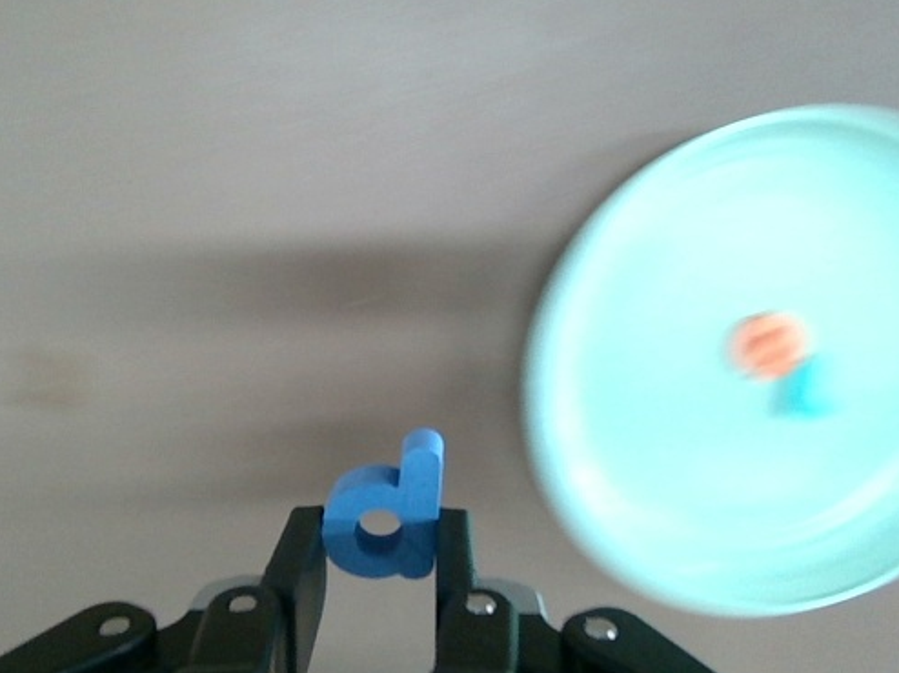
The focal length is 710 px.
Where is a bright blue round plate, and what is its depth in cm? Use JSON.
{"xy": [736, 493], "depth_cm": 29.1}
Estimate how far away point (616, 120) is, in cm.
27.0
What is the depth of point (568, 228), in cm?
27.7
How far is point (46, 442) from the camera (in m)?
0.284
